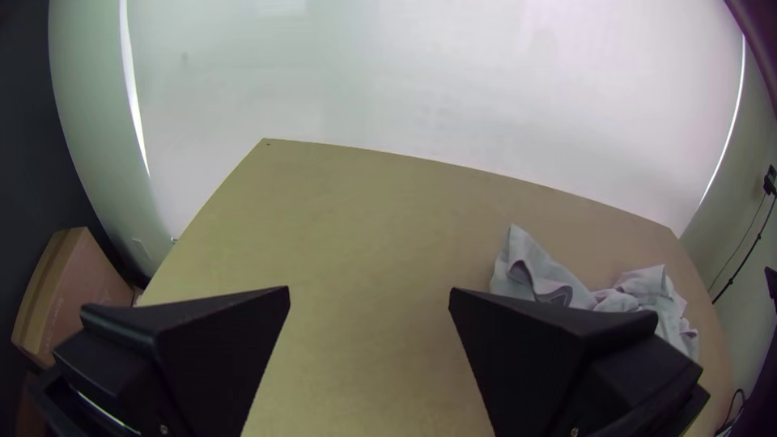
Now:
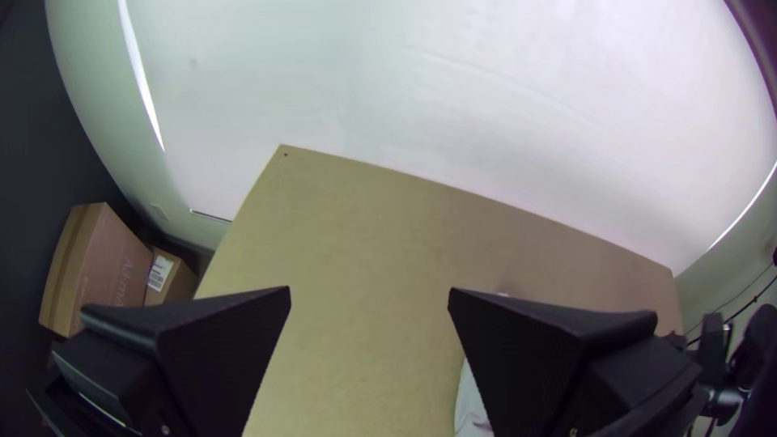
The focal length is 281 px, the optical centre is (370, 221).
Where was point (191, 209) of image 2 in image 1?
[172, 237]
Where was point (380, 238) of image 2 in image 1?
[371, 200]
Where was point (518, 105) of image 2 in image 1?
[486, 70]
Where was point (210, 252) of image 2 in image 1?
hidden
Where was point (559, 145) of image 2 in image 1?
[532, 106]
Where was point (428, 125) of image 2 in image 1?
[406, 101]
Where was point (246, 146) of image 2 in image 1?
[230, 149]
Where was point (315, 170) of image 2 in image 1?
[299, 154]
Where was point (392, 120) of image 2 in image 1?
[372, 100]
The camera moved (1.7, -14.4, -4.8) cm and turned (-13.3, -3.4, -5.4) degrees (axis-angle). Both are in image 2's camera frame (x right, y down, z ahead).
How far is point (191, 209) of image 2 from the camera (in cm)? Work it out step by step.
Same point in image 1: (172, 237)
Lens distortion: too large to triangulate
Depth: about 85.6 cm
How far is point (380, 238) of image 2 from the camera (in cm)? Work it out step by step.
Same point in image 1: (371, 200)
Lens distortion: small
With the camera's turn undone = (371, 200) rotated by (13.3, 3.4, 5.4) degrees = (393, 133)
Parallax in y = 133 - 238 = -105 px
Pixels from centre = 133 - 221 = -88 px
Depth = (focal length * move down - pixels from centre * move ahead) / parallax = (281 * (-14.4) - (-88) * (-4.8)) / (-105) = (-4046.4 - 422.4) / (-105) = -4468.8 / (-105) = 42.6 cm
